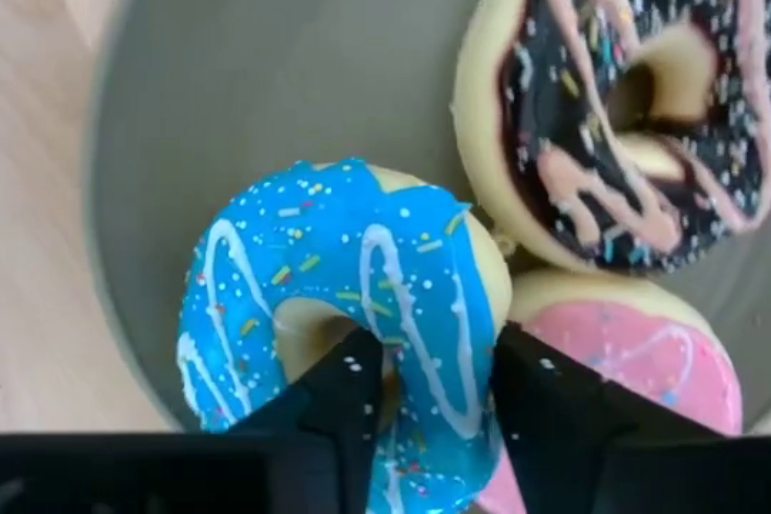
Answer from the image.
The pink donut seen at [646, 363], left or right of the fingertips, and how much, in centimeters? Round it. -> Right: 5 cm
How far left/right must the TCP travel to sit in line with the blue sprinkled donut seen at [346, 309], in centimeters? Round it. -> Left: 2 cm
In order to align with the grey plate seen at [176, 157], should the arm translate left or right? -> Left
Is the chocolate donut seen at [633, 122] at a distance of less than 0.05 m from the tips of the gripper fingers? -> No
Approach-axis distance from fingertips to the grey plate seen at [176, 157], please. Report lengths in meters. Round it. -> About 0.03 m
